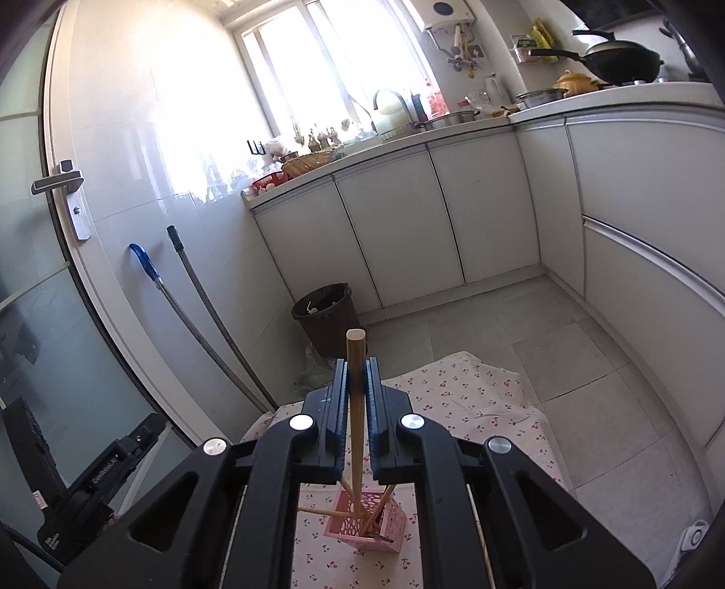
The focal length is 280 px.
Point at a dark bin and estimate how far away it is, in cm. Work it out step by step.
Pixel: (326, 325)
Opposite edges: (309, 337), (353, 306)
Span in pixels = sqrt((353 - 309)^2 + (337 - 306)^2) = 54 px
True span: about 21.6 cm
Depth = focal length * true span / span in pixels = 280 * 21.6 / 54 = 112.0 cm
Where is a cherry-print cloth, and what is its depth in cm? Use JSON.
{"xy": [476, 399], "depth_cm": 46.4}
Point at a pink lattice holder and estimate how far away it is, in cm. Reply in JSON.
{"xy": [343, 528], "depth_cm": 27.0}
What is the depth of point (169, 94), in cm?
67.2
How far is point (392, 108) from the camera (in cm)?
122.6
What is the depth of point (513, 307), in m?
1.070
